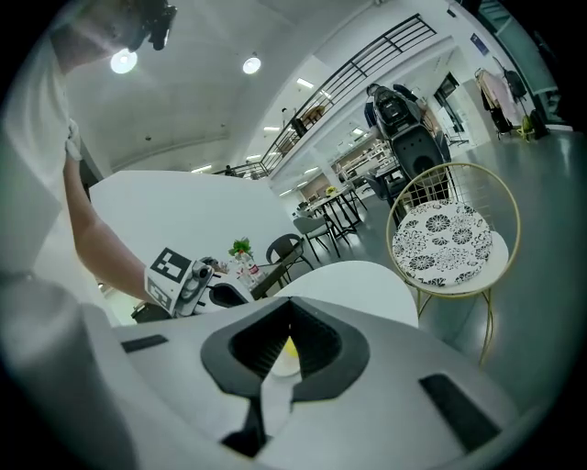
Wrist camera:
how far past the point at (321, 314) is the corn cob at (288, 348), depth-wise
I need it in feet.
0.6 ft
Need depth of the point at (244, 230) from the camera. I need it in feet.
8.8 ft
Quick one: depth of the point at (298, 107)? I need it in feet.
13.2 ft
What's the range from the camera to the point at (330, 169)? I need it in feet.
13.8 ft
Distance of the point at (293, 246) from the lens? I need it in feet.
6.7 ft
